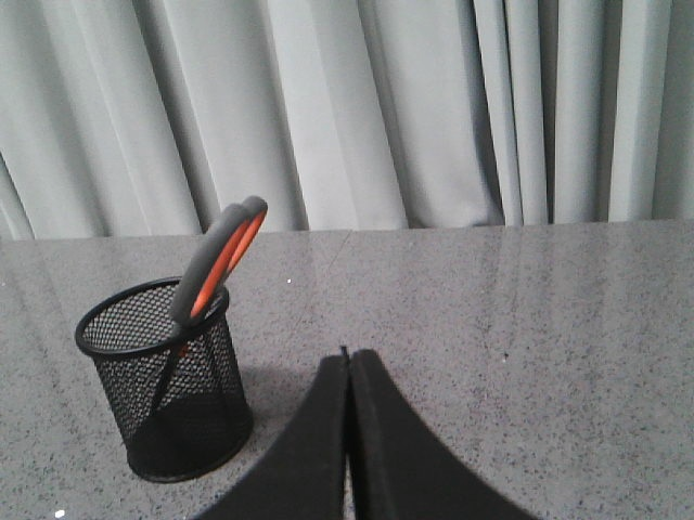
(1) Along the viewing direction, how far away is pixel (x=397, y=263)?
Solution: 561 millimeters
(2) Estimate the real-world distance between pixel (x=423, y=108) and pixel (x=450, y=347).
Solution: 325 millimeters
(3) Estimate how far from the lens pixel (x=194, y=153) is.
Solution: 709 millimeters
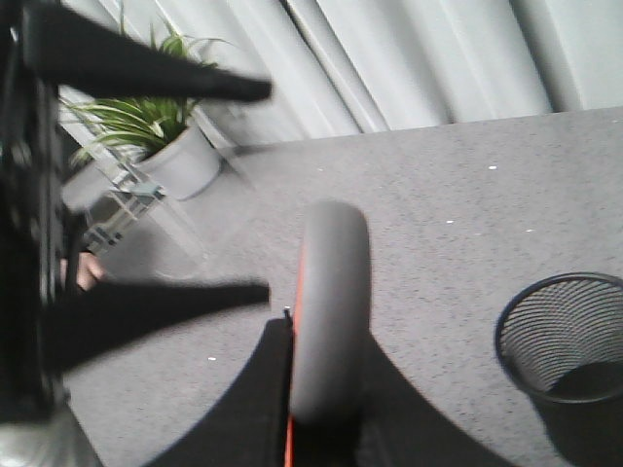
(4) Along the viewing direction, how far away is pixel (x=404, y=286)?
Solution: 518 millimeters
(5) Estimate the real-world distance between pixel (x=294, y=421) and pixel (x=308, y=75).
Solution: 827 millimeters
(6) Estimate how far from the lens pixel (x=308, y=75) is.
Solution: 847 millimeters
